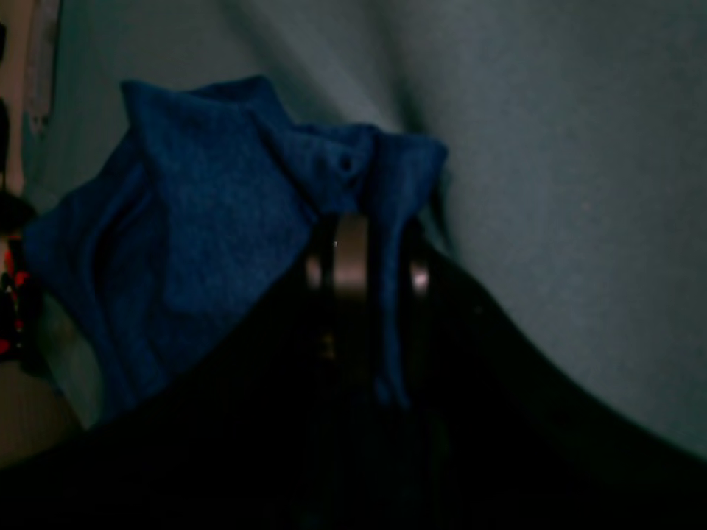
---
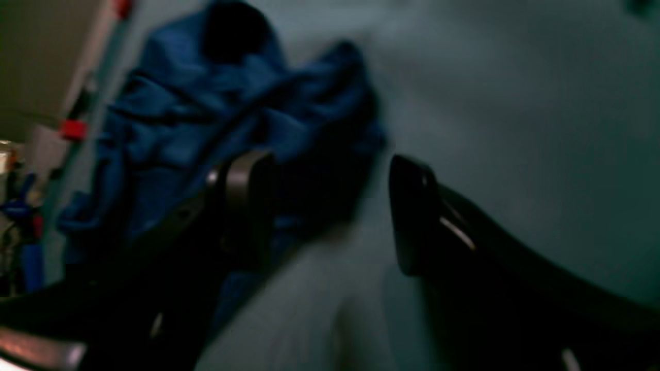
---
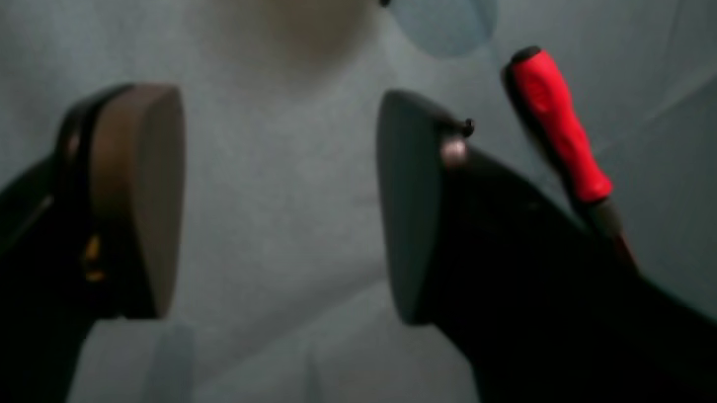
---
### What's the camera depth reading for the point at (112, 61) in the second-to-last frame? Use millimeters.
Roughly 474 mm.

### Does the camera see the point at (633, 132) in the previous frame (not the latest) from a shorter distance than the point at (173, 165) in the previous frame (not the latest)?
Yes

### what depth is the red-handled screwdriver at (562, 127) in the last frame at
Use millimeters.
Maybe 280 mm.

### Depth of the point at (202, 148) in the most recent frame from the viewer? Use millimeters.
202 mm from the camera.

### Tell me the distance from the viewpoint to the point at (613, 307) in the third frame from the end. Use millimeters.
Its depth is about 89 mm.

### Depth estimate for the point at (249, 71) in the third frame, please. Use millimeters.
Maybe 214 mm.

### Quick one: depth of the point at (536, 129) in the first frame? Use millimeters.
Its depth is about 98 mm.

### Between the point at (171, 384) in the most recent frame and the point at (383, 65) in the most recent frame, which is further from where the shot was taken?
Probably the point at (383, 65) in the most recent frame.

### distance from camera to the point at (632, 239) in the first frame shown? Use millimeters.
The point at (632, 239) in the first frame shown sits about 85 mm away.

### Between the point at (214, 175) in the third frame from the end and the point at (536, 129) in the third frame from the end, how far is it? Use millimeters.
Approximately 94 mm.

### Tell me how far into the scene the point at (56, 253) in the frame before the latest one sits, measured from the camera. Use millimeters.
Depth: 511 mm.

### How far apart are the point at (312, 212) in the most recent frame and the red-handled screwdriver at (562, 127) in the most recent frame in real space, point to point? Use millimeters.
Best guess: 137 mm.

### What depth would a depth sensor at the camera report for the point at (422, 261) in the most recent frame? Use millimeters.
The depth is 89 mm.

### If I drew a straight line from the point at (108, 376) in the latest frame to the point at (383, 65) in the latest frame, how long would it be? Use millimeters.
About 170 mm, straight-line.

